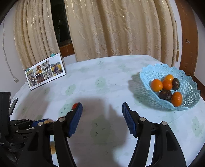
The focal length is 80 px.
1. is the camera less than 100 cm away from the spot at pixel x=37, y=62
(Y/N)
Y
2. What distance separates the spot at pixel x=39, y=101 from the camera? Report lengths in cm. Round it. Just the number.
26
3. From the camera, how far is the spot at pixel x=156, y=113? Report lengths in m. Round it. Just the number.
0.15
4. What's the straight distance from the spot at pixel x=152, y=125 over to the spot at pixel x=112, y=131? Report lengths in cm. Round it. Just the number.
10
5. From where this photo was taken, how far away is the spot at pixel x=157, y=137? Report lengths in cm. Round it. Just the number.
5
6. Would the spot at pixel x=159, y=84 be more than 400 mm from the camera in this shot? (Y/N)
N
